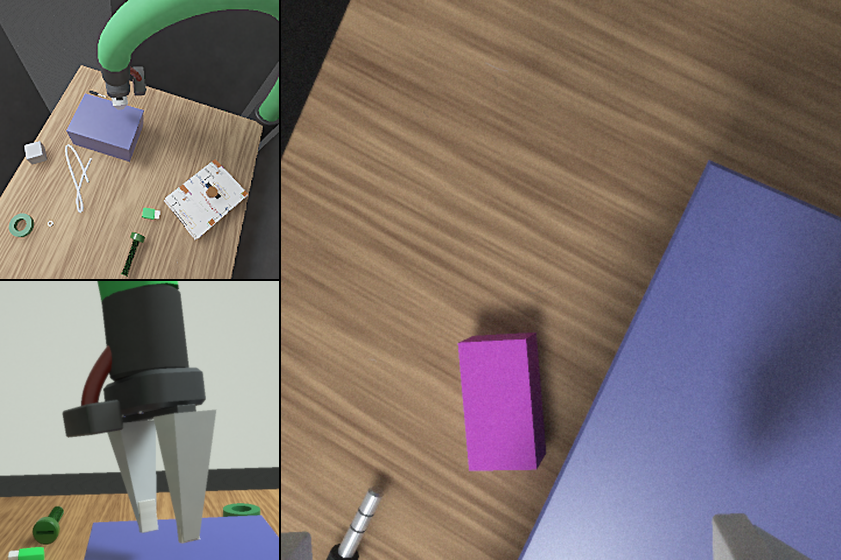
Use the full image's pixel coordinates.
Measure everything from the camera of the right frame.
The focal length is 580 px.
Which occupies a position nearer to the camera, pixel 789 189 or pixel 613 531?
pixel 613 531

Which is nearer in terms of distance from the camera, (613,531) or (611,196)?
(613,531)

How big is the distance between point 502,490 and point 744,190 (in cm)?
15.9

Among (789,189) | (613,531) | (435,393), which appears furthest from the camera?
(435,393)

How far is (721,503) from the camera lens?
4.44 inches

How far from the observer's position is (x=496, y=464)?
20.4cm

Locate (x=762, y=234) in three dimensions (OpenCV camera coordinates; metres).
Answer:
(0.038, -0.009, 0.108)

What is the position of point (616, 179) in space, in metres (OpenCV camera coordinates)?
(0.020, -0.036, 0.206)

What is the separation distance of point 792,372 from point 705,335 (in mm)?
18

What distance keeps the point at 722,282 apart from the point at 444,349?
137 mm

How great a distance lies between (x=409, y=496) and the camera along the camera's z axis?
22.8 cm

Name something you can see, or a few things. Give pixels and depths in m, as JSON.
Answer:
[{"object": "plug", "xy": [357, 527], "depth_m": 0.223}, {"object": "block", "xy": [502, 402], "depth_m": 0.202}]

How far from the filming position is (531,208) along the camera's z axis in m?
0.21

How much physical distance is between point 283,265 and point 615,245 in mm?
132

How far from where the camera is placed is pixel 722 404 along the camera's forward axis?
4.39 inches

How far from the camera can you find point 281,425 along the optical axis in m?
0.24

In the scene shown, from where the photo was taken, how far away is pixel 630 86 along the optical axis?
7.99 inches

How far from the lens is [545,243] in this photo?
0.695ft
